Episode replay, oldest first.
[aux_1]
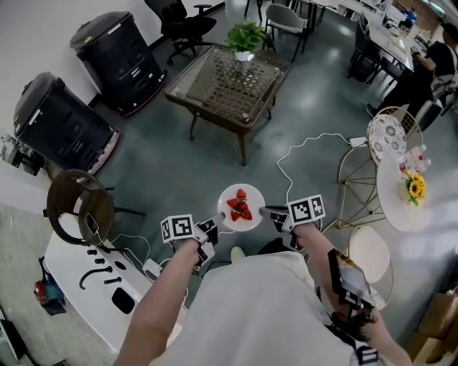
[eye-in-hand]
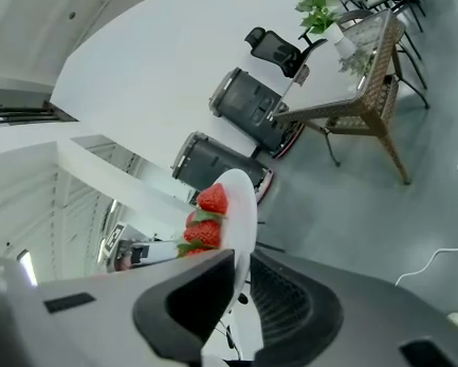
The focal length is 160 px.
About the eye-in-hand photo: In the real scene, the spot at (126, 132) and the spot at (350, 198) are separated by 2786 mm, point to point.
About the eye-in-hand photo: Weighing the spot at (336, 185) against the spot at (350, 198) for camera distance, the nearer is the spot at (350, 198).
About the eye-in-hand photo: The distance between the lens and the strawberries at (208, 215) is 206 mm.
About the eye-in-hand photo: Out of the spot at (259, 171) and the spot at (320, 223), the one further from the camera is the spot at (259, 171).
